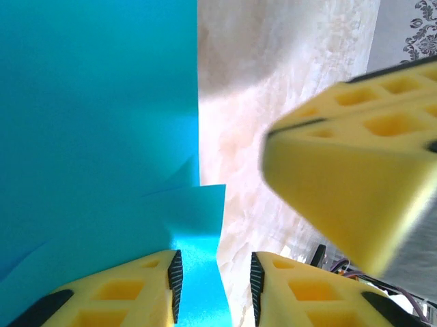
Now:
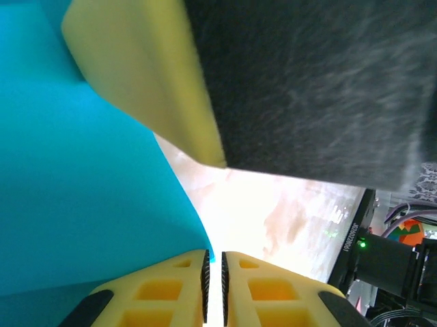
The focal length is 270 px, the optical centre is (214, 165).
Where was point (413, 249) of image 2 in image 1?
hidden
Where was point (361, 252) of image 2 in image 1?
hidden
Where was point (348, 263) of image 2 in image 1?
hidden
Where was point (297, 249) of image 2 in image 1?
hidden
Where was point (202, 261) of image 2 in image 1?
on the gripper
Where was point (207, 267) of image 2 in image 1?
on the gripper
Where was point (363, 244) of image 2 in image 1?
hidden
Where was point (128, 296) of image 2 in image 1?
on the gripper
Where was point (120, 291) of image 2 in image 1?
on the gripper
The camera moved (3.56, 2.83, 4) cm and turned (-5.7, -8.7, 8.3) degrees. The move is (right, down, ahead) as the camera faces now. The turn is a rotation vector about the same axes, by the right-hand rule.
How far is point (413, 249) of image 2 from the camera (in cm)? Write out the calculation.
Same point in image 1: hidden, so can't triangulate
Depth by eye ≈ 32.1 cm
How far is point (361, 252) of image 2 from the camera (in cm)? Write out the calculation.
Same point in image 1: hidden, so can't triangulate
Depth by eye ≈ 33.1 cm
